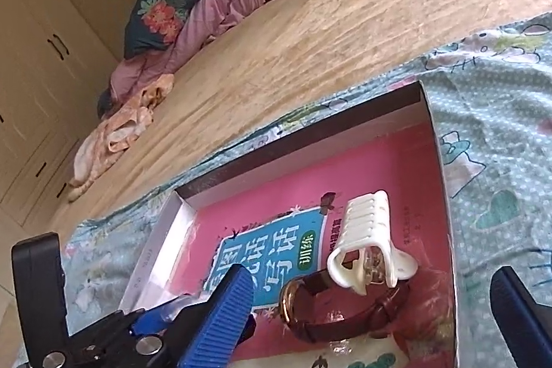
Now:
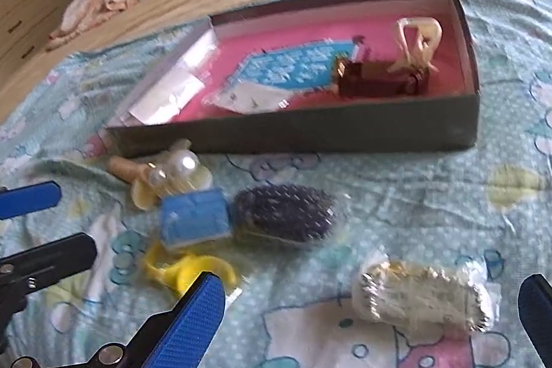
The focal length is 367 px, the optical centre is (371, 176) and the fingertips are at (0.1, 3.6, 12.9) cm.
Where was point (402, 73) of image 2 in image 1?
[366, 301]
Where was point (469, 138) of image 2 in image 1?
out of view
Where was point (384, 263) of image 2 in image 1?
out of view
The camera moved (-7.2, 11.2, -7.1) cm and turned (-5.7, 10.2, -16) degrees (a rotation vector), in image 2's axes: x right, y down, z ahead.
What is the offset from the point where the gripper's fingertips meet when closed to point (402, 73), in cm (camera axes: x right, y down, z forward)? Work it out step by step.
Same point in image 1: (366, 301)
Lens distortion: small
With the camera's turn undone = (366, 301) rotated by (5.7, -10.2, 16) degrees = (272, 249)
Parallax in y = 249 - 73 = 176 px
Pixels from centre = 249 - 176 = 73 px
Depth = (focal length × move down - pixels from centre × move ahead) / parallax = (367 × 11.2 - 73 × (-7.1)) / 176 = (4110.4 - (-518.3)) / 176 = 4628.7 / 176 = 26.3 cm
Right of the camera ≈ 2.3 cm
Down from the camera ≈ -7.7 cm
Offset = (right, down, depth) - fingertips = (2.3, -7.7, 26.3) - (0.1, 3.6, 12.9) = (2.2, -11.3, 13.4) cm
Would closing now pinch that exact spot? no
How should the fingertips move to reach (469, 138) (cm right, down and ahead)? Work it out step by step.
Same point in image 1: out of view, so can't triangulate
Depth ≈ 22.4 cm
Right of the camera ≈ 6.2 cm
Down from the camera ≈ -2.4 cm
Offset = (right, down, depth) - fingertips = (6.2, -2.4, 22.4) - (0.1, 3.6, 12.9) = (6.1, -6.0, 9.5) cm
Would closing now pinch that exact spot? no
